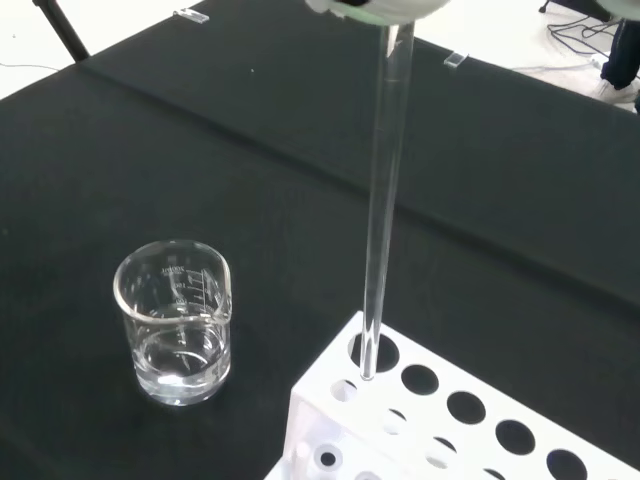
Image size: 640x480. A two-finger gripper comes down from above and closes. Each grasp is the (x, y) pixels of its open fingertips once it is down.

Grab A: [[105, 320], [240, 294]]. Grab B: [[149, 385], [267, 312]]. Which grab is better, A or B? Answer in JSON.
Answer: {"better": "A", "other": "slips"}

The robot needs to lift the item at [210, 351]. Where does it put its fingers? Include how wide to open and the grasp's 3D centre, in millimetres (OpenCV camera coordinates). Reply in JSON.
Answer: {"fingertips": [[100, 320], [246, 300]], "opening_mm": 90, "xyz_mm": [-93, 44, 387]}

